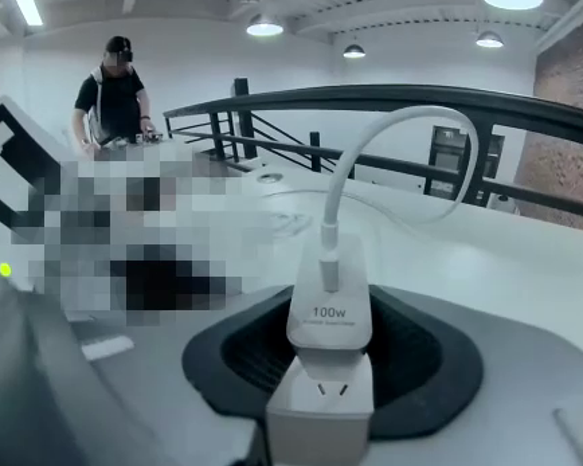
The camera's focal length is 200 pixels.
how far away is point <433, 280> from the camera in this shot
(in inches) 7.7 in.
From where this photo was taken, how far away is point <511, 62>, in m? 1.542 m.
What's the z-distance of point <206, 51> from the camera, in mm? 2740 mm.
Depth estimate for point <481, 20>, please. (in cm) 141.9 cm.
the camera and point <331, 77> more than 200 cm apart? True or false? True.
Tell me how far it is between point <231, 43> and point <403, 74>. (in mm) 3870 mm.
